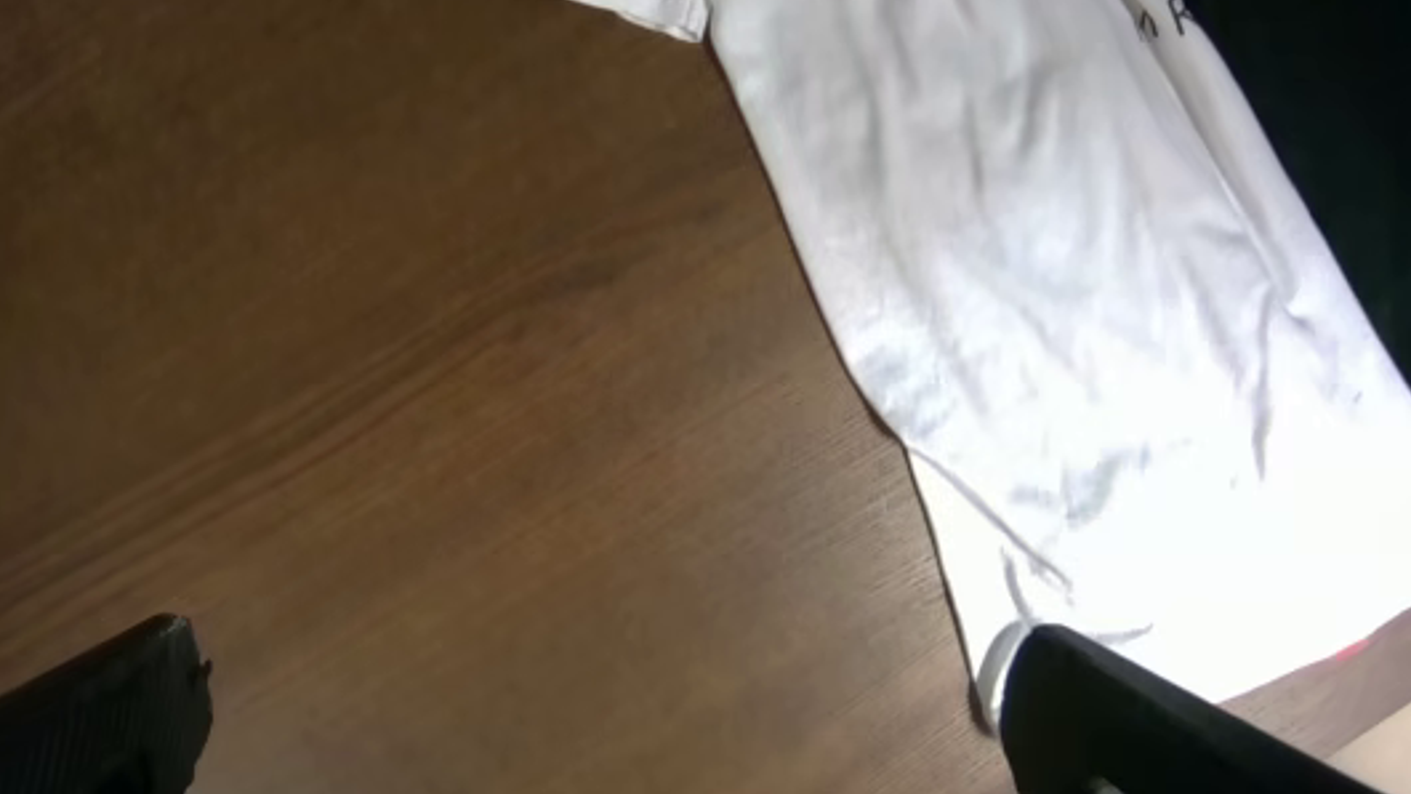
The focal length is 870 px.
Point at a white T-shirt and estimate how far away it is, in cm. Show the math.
Position in the image: (1188, 470)
Edge pixels: (826, 313), (1221, 66)
Size in the image = sqrt((1221 - 826)^2 + (313 - 66)^2) = 466 px
Actual size ≈ 19.5 cm
Distance from the camera = focal length * actual size / size in the image = 870 * 19.5 / 466 = 36.4 cm
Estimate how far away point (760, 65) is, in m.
0.35
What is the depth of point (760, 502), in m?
0.37
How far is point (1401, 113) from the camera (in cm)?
37.3
